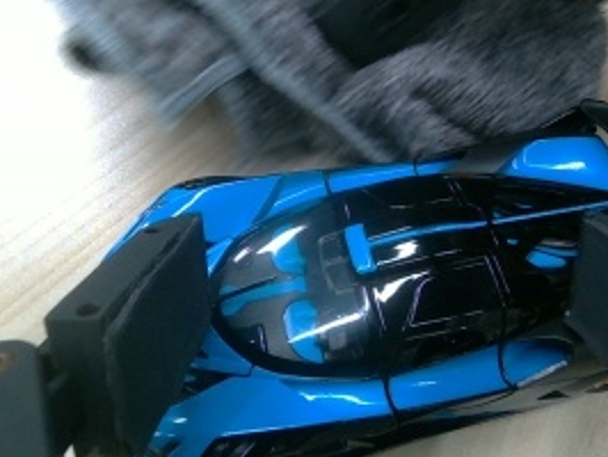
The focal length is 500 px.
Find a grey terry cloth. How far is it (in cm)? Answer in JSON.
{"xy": [190, 7], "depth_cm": 11.7}
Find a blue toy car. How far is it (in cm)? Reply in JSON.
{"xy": [387, 339], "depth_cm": 8.6}
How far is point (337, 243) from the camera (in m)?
0.096
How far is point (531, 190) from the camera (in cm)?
10.5
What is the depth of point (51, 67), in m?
0.176
